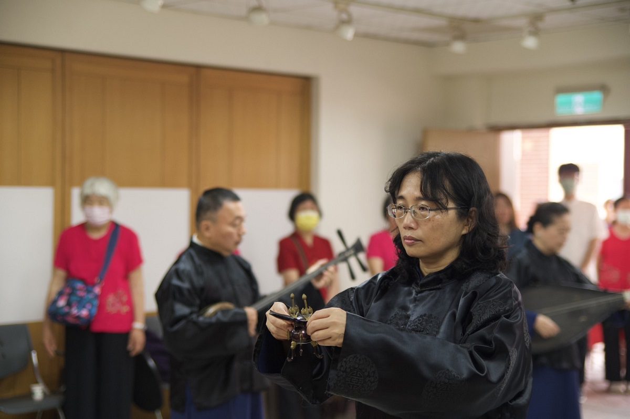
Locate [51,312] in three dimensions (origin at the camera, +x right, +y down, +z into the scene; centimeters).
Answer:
(-161, 63, 447)

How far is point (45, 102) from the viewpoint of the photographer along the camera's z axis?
526 cm

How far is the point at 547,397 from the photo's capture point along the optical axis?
4.04m

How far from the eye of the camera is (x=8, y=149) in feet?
16.7

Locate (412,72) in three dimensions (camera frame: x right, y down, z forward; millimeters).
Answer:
(990, -1382, 7398)

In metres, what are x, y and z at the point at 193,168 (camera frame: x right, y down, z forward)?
(-1.00, -0.34, 6.03)

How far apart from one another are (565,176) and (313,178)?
7.39ft

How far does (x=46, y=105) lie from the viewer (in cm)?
527

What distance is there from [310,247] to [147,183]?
1413mm

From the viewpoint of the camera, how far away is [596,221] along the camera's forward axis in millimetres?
6633

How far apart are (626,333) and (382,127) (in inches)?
117

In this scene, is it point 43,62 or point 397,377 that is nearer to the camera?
point 397,377

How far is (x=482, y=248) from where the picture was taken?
1.93 meters

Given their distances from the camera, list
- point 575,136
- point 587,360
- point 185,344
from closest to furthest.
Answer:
point 185,344 → point 587,360 → point 575,136

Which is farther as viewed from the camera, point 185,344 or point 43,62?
point 43,62

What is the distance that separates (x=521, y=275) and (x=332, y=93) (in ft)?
10.1

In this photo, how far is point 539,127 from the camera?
7.20 metres

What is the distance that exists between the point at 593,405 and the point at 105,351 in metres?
4.03

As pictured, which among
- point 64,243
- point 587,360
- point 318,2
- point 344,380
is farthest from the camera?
point 587,360

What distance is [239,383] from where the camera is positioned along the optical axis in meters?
3.44

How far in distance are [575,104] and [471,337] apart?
563cm

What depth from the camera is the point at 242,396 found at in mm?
3475
